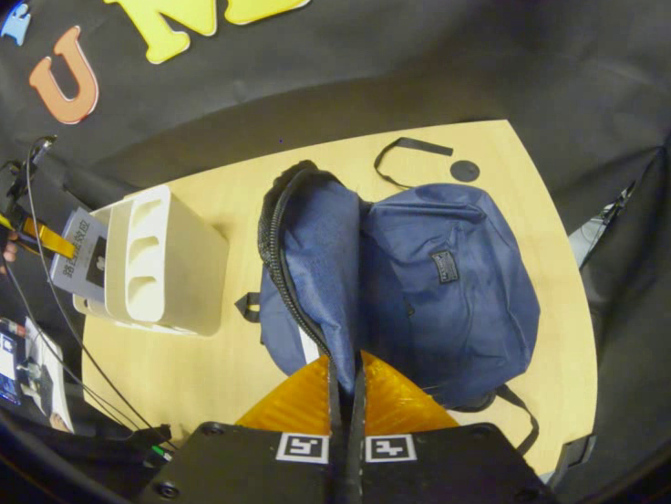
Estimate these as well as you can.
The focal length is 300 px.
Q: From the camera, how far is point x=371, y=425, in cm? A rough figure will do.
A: The camera is 9 centimetres from point x=371, y=425.
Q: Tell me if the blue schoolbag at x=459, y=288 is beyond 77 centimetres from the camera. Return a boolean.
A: False
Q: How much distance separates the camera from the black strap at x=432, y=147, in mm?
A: Estimated at 529 millimetres.
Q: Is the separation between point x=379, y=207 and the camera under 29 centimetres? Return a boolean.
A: False
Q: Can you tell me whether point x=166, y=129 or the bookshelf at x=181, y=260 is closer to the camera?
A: The bookshelf at x=181, y=260 is closer.
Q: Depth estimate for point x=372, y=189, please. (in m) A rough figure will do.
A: Around 0.53 metres.
